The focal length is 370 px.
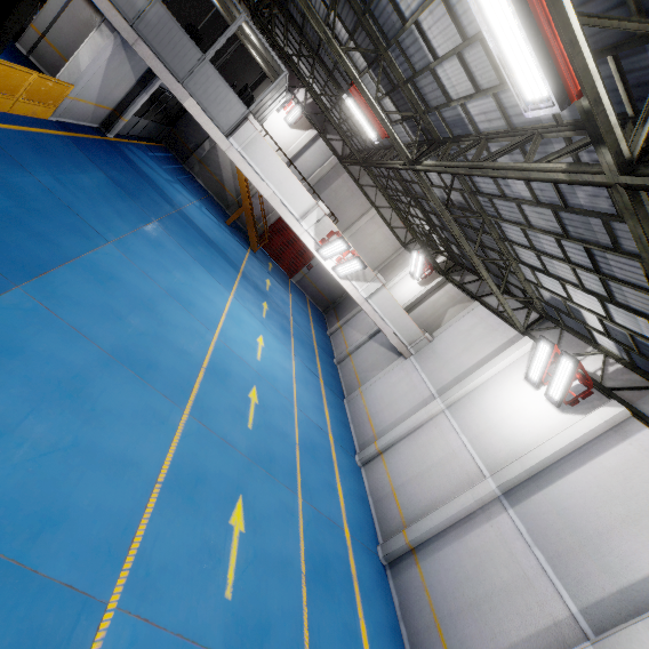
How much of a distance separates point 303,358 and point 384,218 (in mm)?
13980

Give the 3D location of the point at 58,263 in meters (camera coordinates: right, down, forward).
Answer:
(-5.96, -1.36, 8.15)

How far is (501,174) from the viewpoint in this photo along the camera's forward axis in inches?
255

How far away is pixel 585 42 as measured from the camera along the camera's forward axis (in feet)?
11.8

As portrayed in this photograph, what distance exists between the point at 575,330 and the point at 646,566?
7.11 m

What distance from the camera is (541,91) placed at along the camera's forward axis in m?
3.79

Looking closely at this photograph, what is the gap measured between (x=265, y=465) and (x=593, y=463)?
8345mm

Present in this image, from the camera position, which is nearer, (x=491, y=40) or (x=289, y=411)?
(x=491, y=40)

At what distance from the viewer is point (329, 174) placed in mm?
25171

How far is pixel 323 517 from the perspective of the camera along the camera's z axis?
33.1ft

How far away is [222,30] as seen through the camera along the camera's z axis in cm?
2128

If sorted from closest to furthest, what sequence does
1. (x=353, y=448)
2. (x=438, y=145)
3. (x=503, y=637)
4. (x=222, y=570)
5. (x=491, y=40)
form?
(x=491, y=40)
(x=222, y=570)
(x=503, y=637)
(x=438, y=145)
(x=353, y=448)

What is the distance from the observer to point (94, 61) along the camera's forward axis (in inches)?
469

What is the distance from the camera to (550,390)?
36.6 feet

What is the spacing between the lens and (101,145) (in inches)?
581

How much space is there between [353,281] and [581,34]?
12266mm

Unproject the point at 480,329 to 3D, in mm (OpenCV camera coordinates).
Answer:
(6609, 230, 15572)

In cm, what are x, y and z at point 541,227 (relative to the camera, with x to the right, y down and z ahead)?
(553, -246, 942)

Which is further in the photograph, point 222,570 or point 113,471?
point 222,570

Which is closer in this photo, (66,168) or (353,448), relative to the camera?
(66,168)

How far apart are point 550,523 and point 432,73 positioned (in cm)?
1114

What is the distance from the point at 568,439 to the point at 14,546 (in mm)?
11680

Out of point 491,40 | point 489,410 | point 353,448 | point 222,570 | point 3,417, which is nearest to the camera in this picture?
point 491,40
